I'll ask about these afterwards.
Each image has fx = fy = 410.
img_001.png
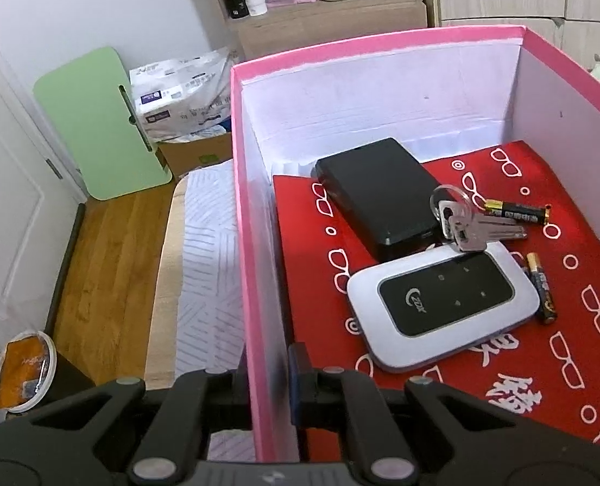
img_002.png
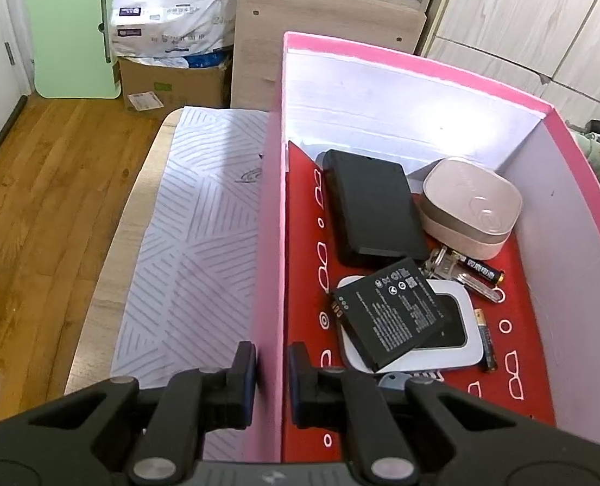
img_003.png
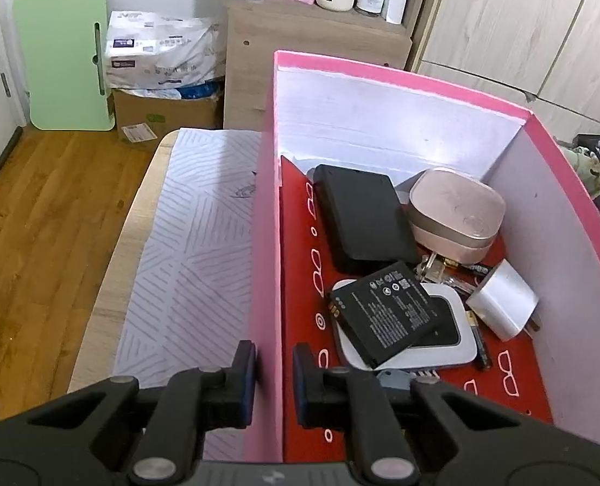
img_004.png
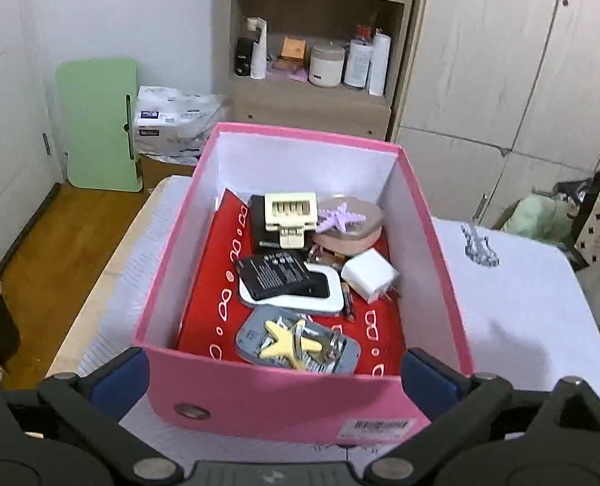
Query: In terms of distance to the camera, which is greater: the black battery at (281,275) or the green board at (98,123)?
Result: the green board
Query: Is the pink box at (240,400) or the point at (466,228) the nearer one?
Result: the pink box at (240,400)
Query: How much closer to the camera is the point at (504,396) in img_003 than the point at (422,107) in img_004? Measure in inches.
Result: 32 inches
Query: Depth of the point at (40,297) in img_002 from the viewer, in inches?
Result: approximately 34 inches
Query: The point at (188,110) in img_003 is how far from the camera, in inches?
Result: approximately 45 inches
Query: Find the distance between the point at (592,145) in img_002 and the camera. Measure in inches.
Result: approximately 37 inches
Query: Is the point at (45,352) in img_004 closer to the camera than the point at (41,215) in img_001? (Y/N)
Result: Y
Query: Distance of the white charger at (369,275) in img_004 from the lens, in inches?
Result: approximately 15 inches
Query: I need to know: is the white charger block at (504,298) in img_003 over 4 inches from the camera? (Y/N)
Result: Y
